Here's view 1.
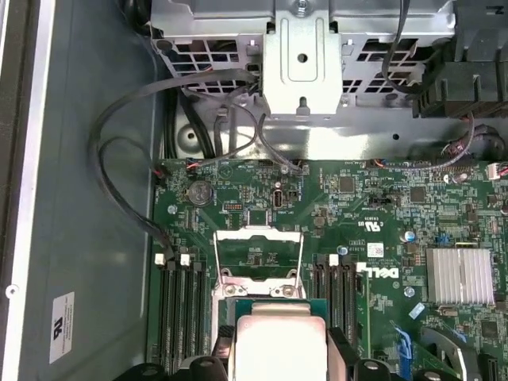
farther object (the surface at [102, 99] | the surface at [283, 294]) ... the surface at [283, 294]
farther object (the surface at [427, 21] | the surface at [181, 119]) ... the surface at [181, 119]
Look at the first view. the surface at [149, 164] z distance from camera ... 25.2 cm
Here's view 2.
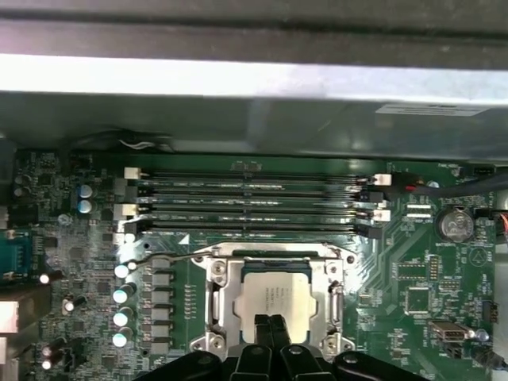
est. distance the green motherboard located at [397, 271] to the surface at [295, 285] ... 6.7 cm
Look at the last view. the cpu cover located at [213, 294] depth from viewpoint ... 18.8 cm
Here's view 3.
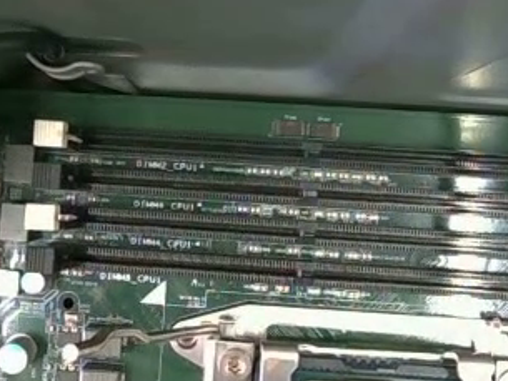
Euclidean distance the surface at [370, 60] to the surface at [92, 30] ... 5.6 cm
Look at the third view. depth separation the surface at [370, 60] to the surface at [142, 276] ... 3.6 cm
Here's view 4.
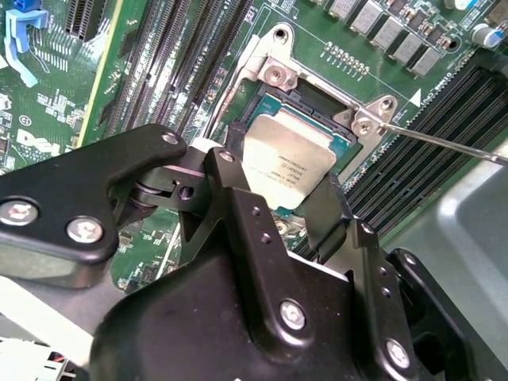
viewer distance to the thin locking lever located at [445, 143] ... 11.1 cm
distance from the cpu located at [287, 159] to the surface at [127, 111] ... 7.4 cm
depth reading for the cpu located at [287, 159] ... 14.3 cm
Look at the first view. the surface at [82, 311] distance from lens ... 17.0 cm
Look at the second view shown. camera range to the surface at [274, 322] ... 14.9 cm
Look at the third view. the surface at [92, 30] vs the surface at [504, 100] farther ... the surface at [504, 100]
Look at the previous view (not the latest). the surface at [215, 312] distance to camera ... 17.2 cm
